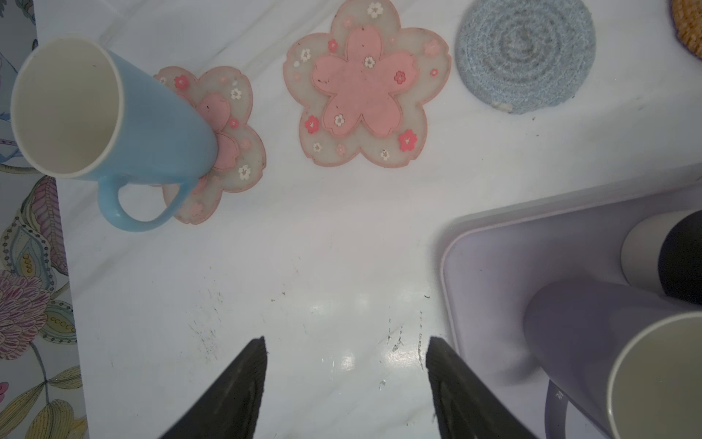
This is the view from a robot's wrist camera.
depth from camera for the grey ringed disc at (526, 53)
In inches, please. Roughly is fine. 8
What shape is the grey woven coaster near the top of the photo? The grey woven coaster is round.
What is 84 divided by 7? It is 12.
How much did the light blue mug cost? The photo can't tell us what the light blue mug cost.
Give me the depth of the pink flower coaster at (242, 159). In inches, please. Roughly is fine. 10
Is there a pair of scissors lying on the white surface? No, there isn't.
